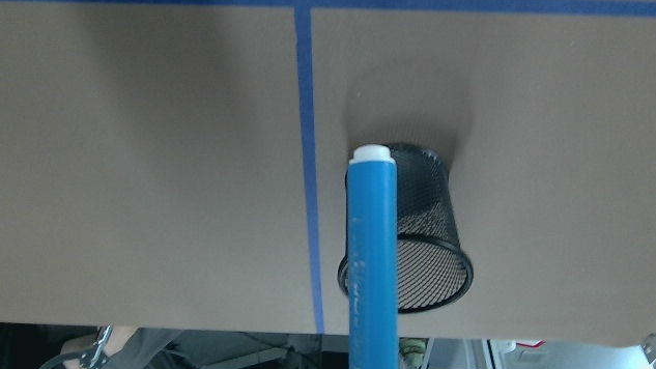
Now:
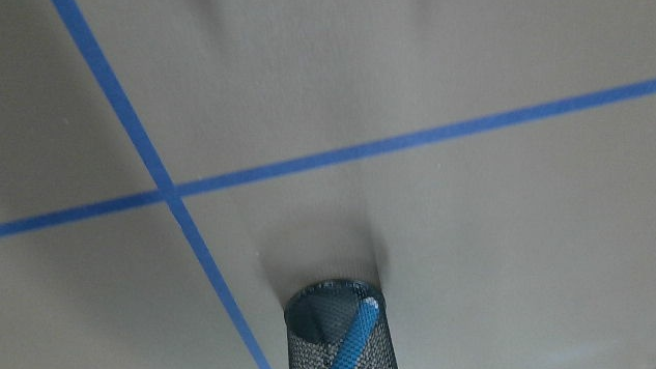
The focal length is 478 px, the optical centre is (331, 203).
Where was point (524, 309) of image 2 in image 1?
[582, 225]
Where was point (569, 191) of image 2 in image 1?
out of view
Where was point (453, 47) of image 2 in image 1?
out of view
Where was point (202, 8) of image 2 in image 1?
out of view
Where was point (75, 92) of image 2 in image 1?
out of view
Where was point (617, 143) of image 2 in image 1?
out of view
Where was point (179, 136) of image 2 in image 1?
out of view
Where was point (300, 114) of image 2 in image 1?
out of view
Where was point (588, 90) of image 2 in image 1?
out of view
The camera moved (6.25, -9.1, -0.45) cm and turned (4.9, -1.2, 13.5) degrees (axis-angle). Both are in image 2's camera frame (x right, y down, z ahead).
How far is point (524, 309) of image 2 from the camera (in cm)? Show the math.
In image 1: (582, 225)
Lens distortion: small
Corrected for the turn = (582, 225) rotated by (-4.9, 1.2, -13.5) degrees = (598, 205)
Shift in y = 205 - 309 = -104 px
Pixels from centre = 205 - 203 = 2 px
Depth = (focal length * move down - pixels from centre * move ahead) / shift = (478 * (-9.1) - 2 * (-0.45)) / (-104) = (-4349.8 - (-0.9)) / (-104) = -4348.9 / (-104) = 41.8 cm
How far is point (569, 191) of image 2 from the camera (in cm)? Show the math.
In image 1: out of view, so can't triangulate
Depth by eye ≈ 32.7 cm
